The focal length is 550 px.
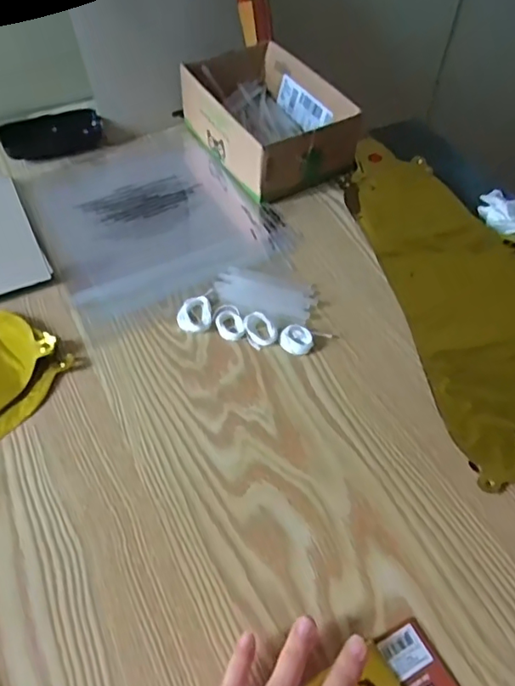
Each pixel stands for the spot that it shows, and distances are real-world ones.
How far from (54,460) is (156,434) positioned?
7.6 centimetres

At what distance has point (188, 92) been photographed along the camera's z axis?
24.97 inches

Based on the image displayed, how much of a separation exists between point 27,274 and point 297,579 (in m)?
0.361

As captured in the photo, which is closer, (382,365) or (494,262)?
(382,365)

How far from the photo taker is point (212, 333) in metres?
0.474

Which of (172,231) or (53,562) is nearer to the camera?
(53,562)

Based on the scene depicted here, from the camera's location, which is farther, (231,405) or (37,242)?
(37,242)

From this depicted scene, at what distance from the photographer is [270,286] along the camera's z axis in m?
0.508

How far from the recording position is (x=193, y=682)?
320 mm

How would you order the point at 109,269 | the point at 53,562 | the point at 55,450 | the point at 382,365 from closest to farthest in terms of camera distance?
the point at 53,562, the point at 55,450, the point at 382,365, the point at 109,269

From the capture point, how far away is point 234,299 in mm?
500

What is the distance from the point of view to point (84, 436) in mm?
415

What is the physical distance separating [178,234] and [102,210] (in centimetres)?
9.0

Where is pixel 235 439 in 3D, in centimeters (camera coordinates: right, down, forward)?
(-1.6, 7.3, 41.5)

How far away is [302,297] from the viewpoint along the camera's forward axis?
1.631 feet

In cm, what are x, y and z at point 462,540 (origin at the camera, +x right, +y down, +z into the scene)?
(14.0, 13.5, 37.3)

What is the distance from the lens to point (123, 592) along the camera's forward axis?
0.350 m

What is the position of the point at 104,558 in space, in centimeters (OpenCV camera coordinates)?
(-10.2, 14.3, 36.2)

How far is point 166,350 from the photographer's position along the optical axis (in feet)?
1.530

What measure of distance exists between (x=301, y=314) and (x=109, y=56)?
401mm

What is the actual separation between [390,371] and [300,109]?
0.359 m

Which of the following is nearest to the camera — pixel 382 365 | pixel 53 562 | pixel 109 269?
pixel 53 562

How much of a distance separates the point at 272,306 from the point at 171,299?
94 mm
